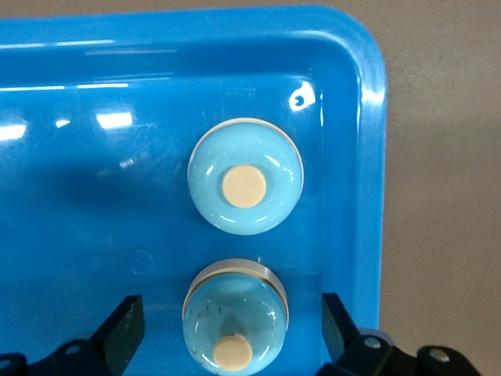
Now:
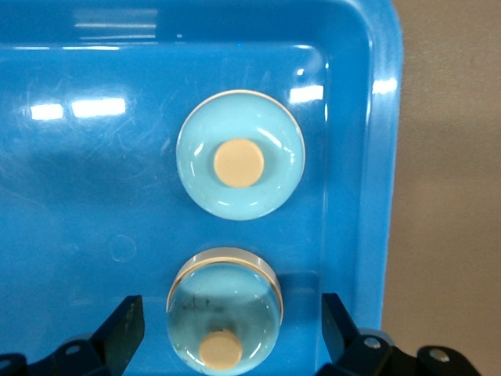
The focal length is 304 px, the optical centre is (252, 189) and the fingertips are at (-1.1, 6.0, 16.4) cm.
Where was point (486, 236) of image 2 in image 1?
[477, 238]
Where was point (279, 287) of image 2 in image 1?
[284, 293]
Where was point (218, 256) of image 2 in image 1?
[228, 267]
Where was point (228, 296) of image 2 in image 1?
[238, 303]
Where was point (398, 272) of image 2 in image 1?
[393, 277]
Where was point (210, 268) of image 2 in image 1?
[221, 278]
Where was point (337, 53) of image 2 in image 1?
[328, 82]
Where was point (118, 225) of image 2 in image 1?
[136, 241]
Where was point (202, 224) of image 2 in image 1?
[213, 238]
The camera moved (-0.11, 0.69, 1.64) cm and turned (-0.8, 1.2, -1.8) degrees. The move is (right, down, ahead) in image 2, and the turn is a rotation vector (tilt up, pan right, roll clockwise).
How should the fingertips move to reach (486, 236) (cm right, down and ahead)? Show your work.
Same point in image 1: (477, 238)
Lens distortion: small
Without the rotation = (477, 238) rotated by (0.8, -1.2, 1.8) degrees = (465, 240)
Disparity in x = 465 - 486 = -21 px
Pixels from centre = 465 - 252 = 213 px
Depth = (focal length × move right - pixels from centre × move ahead) / disparity = (304 × (-0.11) - 213 × 1.64) / (-21) = (-33.44 - 349.32) / (-21) = -382.76 / (-21) = 18.2 cm
Right of the camera ≈ 14.2 cm
Down from the camera ≈ 2.9 cm
From the fingertips = (right, down, depth) - fingertips = (14.2, 2.9, 18.2) - (-1.1, 6.0, 16.4) = (15.3, -3.1, 1.8) cm
Between the fingers? no
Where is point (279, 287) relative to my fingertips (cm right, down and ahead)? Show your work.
Same point in image 1: (284, 293)
Lens distortion: small
Without the rotation = (284, 293) rotated by (0.8, -1.2, 1.8) degrees = (274, 289)
Disparity in x = 274 - 279 = -5 px, too small to triangulate
Depth ≈ 17.0 cm
Right of the camera = (x - centre x) × depth / focal length = (279 - 252) × 17.0 / 304 = 1.5 cm
Down from the camera = (y - centre y) × depth / focal length = (287 - 189) × 17.0 / 304 = 5.5 cm
From the fingertips = (right, down, depth) - fingertips = (1.5, 5.5, 17.0) - (-1.1, 6.0, 16.4) = (2.6, -0.5, 0.6) cm
Between the fingers? maybe
